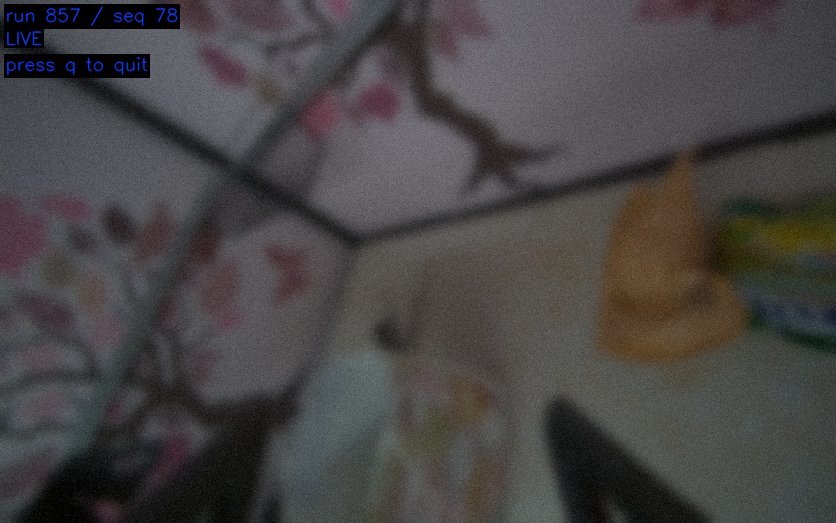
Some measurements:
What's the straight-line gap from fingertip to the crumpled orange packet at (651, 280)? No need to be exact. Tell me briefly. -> The separation between the fingertips and the crumpled orange packet at (651, 280) measures 38 centimeters.
